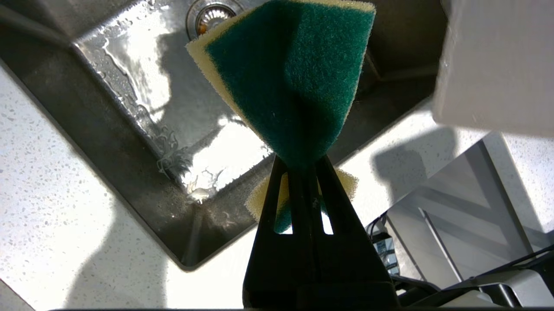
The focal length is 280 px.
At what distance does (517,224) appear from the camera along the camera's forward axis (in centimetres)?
53.1

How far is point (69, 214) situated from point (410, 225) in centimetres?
103.4

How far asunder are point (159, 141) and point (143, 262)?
236 mm

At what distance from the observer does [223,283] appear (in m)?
0.376

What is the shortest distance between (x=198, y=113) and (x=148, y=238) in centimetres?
25.6

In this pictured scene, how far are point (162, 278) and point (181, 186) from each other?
0.207 meters

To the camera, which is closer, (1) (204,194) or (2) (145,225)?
(2) (145,225)

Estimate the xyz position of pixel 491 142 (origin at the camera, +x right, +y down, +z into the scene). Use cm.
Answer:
(36.6, -2.8, 47.0)

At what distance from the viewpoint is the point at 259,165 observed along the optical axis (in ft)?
1.839

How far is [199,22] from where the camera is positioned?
1.619ft

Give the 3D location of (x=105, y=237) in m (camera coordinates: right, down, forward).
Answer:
(-0.206, 0.095, 0.337)

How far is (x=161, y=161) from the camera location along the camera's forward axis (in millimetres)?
521

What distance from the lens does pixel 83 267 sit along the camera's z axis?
337 mm

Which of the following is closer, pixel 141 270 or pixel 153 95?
pixel 141 270

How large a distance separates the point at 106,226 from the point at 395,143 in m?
0.390

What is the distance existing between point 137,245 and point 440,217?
77.9cm

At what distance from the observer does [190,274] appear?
1.198 feet

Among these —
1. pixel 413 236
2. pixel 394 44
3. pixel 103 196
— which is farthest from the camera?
pixel 413 236

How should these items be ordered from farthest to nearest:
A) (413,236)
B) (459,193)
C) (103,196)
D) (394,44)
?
(413,236), (459,193), (394,44), (103,196)

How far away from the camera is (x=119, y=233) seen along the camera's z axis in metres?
0.340

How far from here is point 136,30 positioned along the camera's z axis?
1.576 ft

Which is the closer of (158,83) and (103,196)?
(103,196)

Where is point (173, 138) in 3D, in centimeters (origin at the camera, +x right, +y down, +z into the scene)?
(-19.0, -3.9, 51.9)
